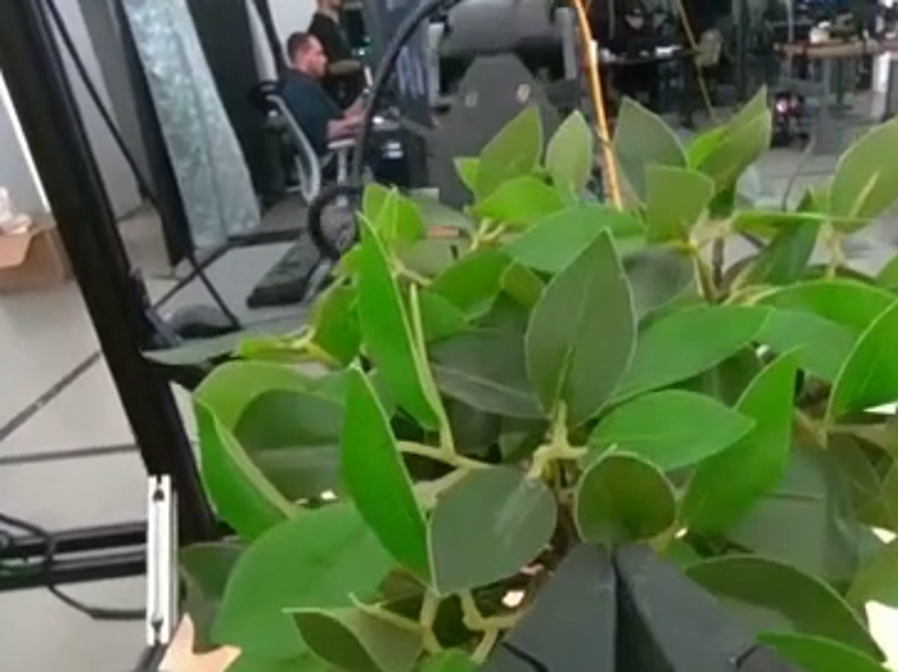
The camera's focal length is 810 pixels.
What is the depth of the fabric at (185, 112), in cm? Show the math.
True span ≈ 38.9 cm
Edges: (159, 120), (221, 102)
Apparent span = √((221 − 159)² + (120 − 102)²) = 65 px
Distance from the camera = focal length × true span ÷ apparent span = 810 × 38.9 ÷ 65 = 484.8 cm
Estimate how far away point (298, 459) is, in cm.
16.9
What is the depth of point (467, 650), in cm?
13.8
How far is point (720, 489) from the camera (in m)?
0.135
